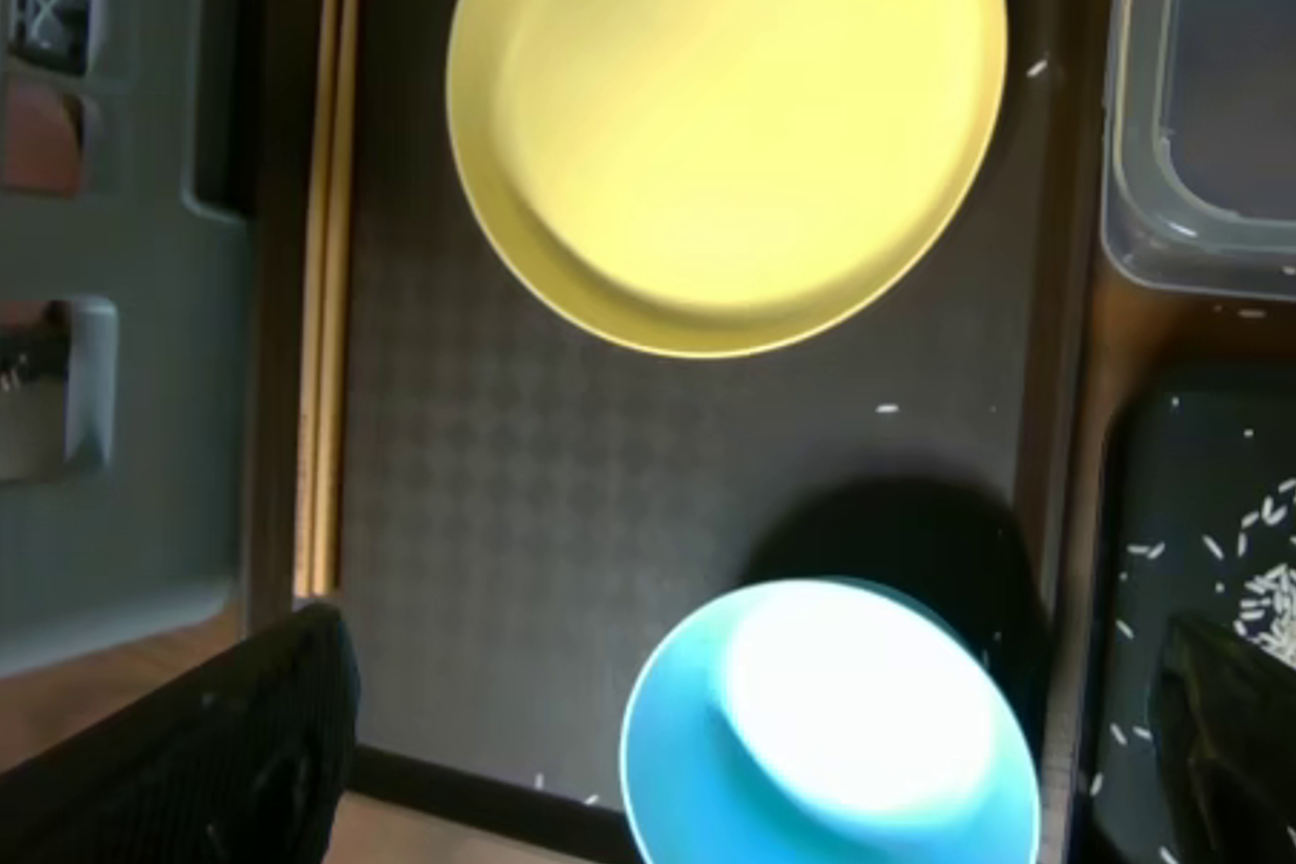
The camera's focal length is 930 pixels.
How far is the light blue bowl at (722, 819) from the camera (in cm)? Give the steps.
Real size ≈ 11.3 cm
Edge pixels: (625, 726), (1014, 726)
Apparent size = 1014 - 625 = 389 px
Depth = focal length · real size / apparent size = 930 · 11.3 / 389 = 27.0 cm
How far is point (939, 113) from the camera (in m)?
0.284
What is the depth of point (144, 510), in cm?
33.7
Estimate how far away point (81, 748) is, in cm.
6.4
